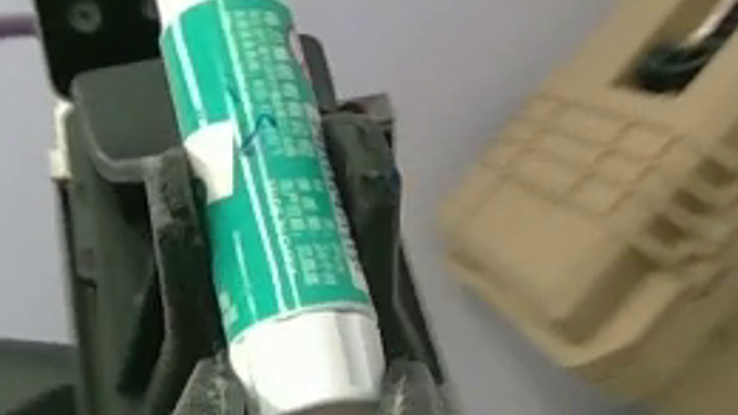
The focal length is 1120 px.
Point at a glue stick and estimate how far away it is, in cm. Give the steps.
Position in the image: (296, 308)
Opposite edges: (205, 194), (327, 166)
Apparent size = √((327 − 205)² + (194 − 166)²) = 125 px
Physical size ≈ 1.6 cm
Depth = focal length × physical size ÷ apparent size = 1120 × 1.6 ÷ 125 = 14.3 cm
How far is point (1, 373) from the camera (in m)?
0.30
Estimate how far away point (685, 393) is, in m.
0.56
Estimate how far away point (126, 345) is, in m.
0.20
